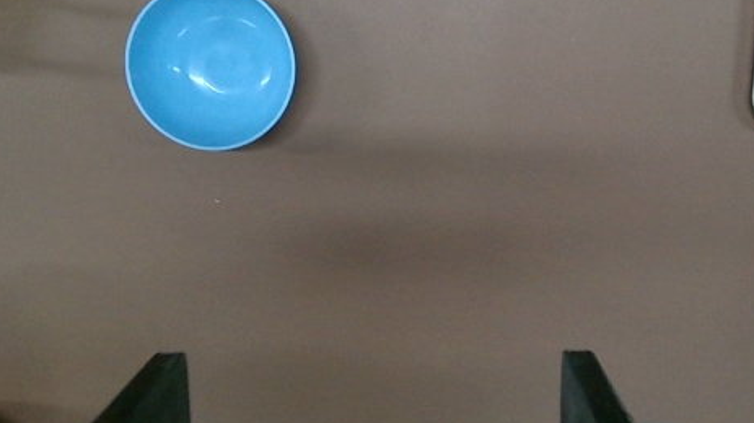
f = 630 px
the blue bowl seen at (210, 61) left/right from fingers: Left by 16.5 centimeters.
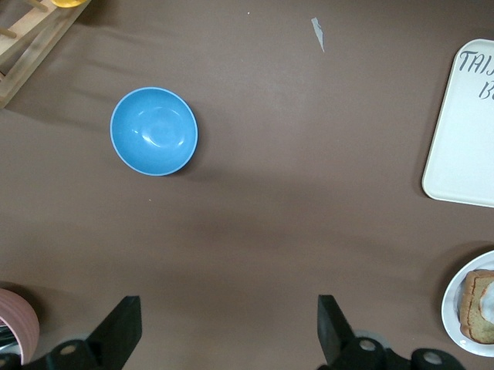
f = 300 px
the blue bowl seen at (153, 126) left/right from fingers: Left by 15.0 centimeters.
